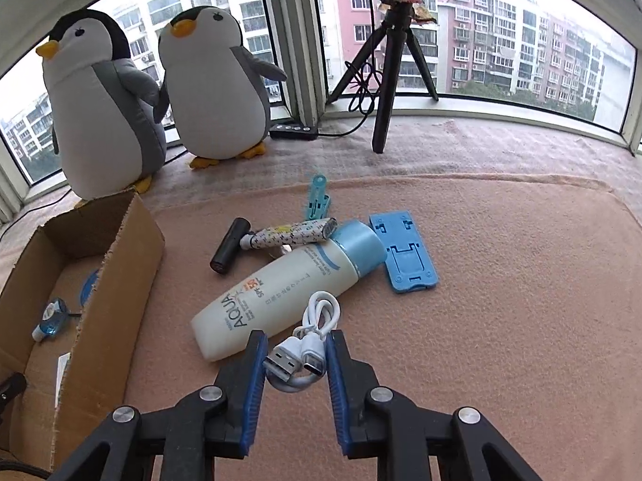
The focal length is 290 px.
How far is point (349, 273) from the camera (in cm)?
19.2
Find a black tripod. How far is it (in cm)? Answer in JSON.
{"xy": [394, 26], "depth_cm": 24.7}
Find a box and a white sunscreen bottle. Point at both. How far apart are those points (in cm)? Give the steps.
Box: at (104, 226), depth ≈ 24.7 cm
White sunscreen bottle: at (269, 301), depth ≈ 18.3 cm
Difference in the image plane ≈ 18.7 cm
Depth difference = 24.7 - 18.3 = 6.4 cm
Straight-line distance = √(difference in the image plane² + depth difference²) = √(18.7² + 6.4²) = 19.8 cm
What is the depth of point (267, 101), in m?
0.33
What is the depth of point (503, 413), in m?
0.13
